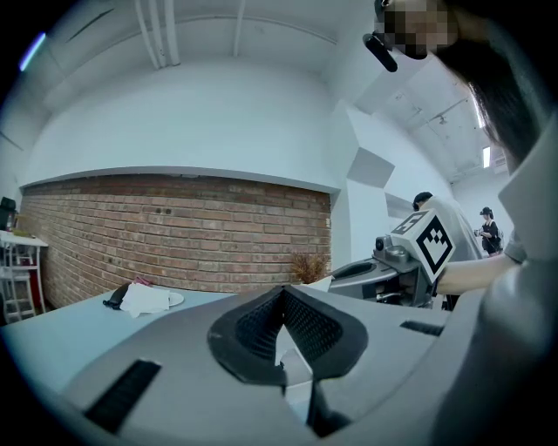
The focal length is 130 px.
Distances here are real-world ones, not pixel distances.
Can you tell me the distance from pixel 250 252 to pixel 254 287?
0.207 m

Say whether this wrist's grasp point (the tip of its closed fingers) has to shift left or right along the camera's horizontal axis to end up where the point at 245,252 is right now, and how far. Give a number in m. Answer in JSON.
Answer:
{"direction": "left", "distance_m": 0.208}

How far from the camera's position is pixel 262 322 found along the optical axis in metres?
0.075

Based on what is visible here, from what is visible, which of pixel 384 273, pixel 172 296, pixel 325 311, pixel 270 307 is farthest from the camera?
pixel 172 296

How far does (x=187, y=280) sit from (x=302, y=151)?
3.441 ft

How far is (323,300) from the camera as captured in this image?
7.9 centimetres

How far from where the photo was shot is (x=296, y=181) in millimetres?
760

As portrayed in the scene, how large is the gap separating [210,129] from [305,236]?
90.4 centimetres

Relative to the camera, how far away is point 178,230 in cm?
64.5

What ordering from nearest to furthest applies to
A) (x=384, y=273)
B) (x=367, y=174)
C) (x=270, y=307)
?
(x=270, y=307)
(x=384, y=273)
(x=367, y=174)

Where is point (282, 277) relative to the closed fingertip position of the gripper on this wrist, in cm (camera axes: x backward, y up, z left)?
(-65.7, -28.3, -0.3)

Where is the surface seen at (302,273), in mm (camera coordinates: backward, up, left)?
(-644, -260, -112)

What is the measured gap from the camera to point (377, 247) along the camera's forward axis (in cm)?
17.8

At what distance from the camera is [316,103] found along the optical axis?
938mm

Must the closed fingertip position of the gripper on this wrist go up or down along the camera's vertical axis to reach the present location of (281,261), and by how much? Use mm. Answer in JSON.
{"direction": "down", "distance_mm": 186}

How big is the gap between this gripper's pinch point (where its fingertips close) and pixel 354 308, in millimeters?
59

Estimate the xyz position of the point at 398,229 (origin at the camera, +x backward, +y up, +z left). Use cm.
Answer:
(-16.0, -1.1, -18.0)

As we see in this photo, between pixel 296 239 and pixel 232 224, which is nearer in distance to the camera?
pixel 232 224

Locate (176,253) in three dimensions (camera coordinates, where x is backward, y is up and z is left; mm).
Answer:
(-623, -179, 585)

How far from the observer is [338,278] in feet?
0.559

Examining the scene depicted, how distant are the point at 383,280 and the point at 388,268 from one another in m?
0.024

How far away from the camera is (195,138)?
61.3 centimetres

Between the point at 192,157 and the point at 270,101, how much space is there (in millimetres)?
736

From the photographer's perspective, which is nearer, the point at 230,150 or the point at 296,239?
the point at 230,150

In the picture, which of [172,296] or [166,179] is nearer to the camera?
[172,296]

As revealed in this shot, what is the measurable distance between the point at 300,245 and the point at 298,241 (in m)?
0.025

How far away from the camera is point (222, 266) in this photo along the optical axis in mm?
686
